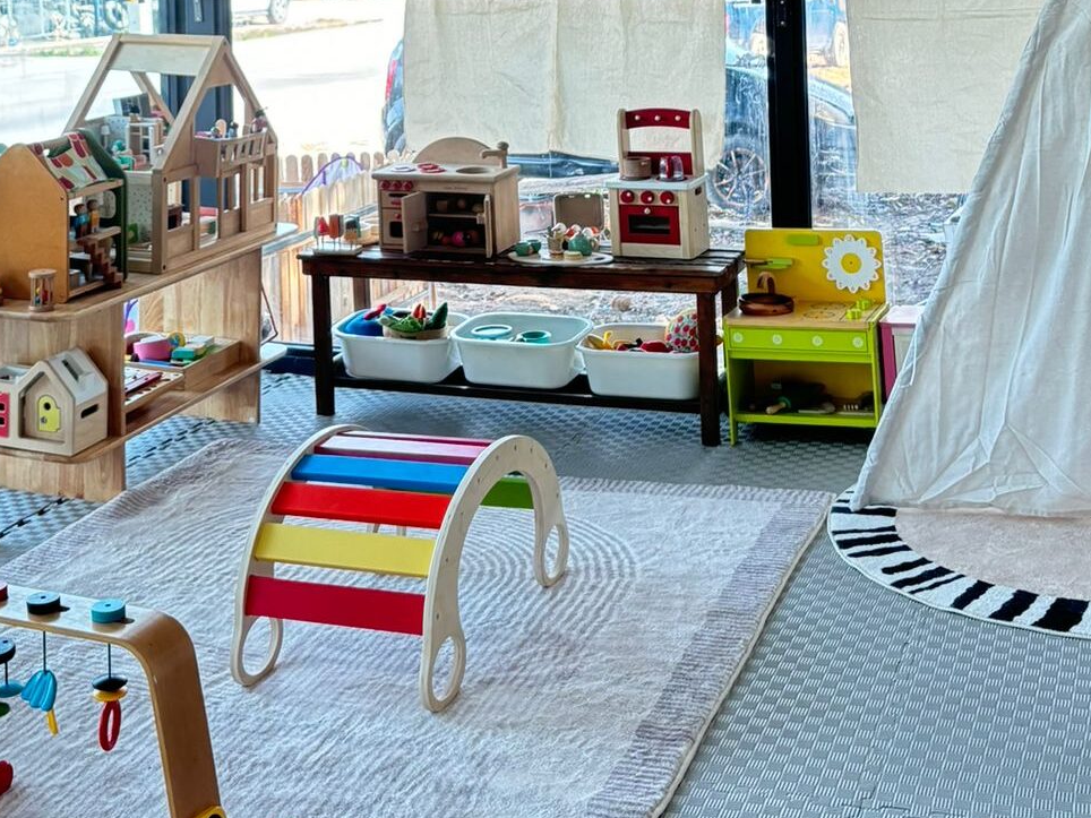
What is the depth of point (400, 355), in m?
4.883
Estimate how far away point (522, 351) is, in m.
4.754
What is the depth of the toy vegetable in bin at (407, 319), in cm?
488.7
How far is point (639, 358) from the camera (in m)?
4.637
